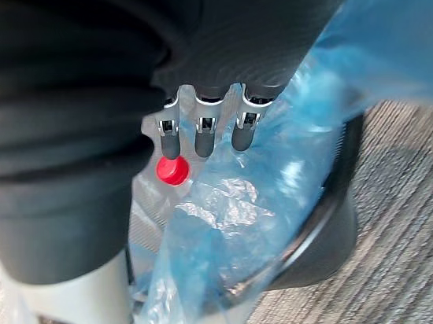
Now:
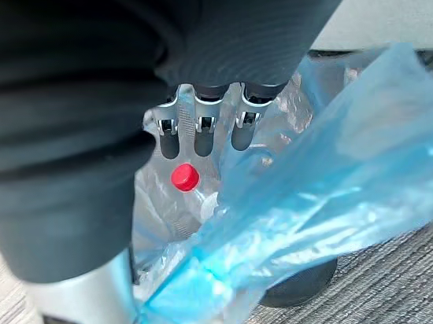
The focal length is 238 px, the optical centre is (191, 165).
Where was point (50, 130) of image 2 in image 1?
on the gripper
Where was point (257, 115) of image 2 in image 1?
on the gripper
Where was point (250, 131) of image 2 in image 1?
on the gripper
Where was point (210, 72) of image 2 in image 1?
on the gripper
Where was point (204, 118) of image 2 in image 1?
on the gripper
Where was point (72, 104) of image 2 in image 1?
on the gripper
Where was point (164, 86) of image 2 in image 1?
on the gripper
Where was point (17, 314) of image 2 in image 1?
out of view
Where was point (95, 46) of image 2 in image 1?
on the gripper
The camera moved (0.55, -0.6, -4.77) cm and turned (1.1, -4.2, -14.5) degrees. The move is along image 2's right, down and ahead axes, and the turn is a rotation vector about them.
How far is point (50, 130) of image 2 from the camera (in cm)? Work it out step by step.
In image 1: it moves with the camera, so can't triangulate
Estimated depth ≈ 4.5 cm
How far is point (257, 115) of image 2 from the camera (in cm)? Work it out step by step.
In image 1: it moves with the camera, so can't triangulate
Estimated depth ≈ 15.2 cm
